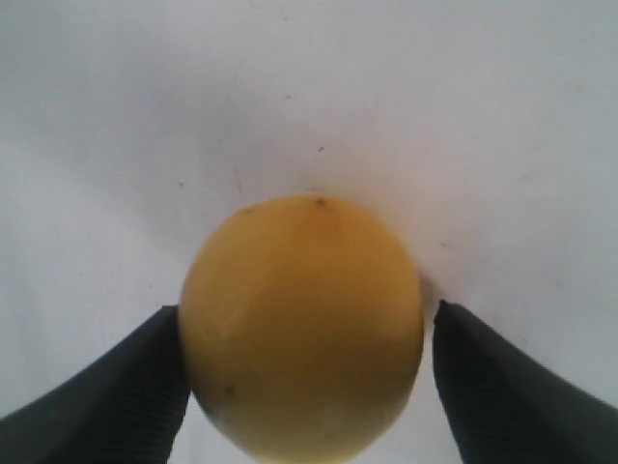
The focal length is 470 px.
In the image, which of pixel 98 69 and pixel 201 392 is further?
pixel 98 69

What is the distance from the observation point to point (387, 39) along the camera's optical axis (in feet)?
0.342

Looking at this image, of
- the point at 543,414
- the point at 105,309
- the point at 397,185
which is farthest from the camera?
the point at 105,309

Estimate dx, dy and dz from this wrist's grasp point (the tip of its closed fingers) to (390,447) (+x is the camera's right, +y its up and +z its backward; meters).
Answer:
(0.025, -0.044, -0.035)

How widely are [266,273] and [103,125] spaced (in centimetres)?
11.3

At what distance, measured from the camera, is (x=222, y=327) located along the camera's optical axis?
0.090 meters

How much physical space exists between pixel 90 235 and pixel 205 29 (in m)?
0.122

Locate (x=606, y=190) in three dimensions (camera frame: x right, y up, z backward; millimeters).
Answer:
(58, 4, -94)

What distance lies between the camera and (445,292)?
0.122m

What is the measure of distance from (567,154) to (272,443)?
81 mm

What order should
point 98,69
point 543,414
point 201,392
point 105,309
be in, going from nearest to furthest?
1. point 543,414
2. point 201,392
3. point 98,69
4. point 105,309

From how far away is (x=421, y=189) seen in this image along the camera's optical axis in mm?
115

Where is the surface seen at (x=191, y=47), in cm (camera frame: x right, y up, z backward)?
(-3.2, 4.5, -13.3)

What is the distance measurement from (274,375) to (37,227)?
199 mm

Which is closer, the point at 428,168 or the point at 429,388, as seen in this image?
the point at 428,168

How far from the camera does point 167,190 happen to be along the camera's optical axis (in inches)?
6.53

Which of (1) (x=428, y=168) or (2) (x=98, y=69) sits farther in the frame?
(2) (x=98, y=69)

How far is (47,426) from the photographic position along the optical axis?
0.068 m

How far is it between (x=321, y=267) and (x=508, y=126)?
4.9 cm

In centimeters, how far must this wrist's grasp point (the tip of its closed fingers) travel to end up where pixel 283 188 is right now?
4.2

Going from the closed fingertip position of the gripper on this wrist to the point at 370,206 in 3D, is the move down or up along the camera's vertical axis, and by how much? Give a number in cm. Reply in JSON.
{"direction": "up", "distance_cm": 3.3}

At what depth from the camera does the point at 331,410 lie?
0.293 ft

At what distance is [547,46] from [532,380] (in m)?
0.060

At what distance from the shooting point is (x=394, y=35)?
0.103 meters

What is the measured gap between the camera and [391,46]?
0.342ft

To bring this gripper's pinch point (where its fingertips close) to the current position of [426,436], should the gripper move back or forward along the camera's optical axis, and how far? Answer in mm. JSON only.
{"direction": "forward", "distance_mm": 24}

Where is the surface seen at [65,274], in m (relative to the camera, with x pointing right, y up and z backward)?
(-0.122, -0.032, -0.242)
